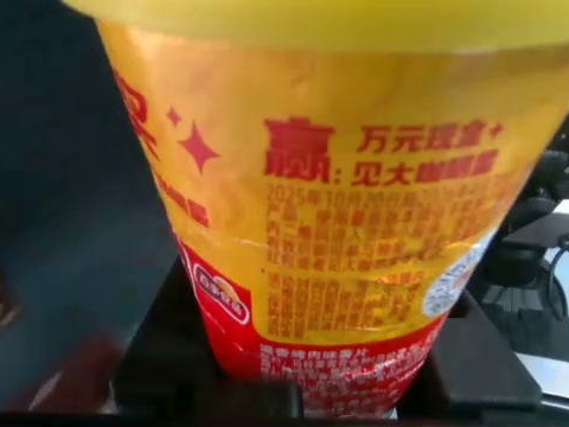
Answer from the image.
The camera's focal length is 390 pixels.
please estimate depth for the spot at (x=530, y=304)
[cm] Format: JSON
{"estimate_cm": 54.3}
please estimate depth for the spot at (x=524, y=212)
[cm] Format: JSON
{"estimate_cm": 48.4}
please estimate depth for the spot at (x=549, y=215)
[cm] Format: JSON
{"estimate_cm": 46.5}
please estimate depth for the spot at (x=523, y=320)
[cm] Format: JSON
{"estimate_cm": 53.0}
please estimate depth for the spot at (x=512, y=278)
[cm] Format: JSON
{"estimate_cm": 54.4}
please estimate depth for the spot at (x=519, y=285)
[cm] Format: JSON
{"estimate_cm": 55.2}
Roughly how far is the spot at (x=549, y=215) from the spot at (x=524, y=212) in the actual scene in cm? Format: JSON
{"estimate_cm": 2.6}
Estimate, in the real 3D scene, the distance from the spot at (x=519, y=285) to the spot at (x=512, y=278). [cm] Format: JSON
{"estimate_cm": 2.0}
